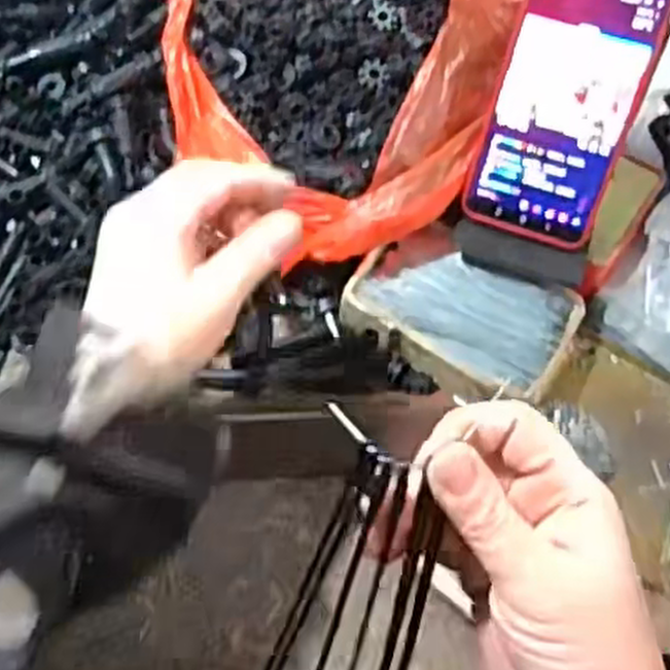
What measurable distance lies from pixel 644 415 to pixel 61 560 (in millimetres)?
342

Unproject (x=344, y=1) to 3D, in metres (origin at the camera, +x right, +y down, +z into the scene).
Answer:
(0.006, -0.221, 0.512)

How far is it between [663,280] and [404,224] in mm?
163

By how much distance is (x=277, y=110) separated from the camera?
20.13 inches

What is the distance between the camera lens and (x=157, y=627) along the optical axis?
44.2cm

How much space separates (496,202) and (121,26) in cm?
29.6

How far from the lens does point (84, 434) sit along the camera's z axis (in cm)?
30.1

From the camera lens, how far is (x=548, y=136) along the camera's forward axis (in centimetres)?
46.6

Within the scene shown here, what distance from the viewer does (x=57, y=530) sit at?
0.333m

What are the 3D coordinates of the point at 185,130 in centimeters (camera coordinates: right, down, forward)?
(-9.2, -12.8, 49.2)

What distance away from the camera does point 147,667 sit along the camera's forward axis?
435mm

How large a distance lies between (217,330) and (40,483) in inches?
3.38

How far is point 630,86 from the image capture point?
0.438 m

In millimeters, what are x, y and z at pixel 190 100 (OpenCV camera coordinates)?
(-89, -147, 491)

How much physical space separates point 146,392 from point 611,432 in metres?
0.304

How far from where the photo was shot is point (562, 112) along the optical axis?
1.496ft

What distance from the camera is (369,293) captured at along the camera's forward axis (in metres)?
0.503
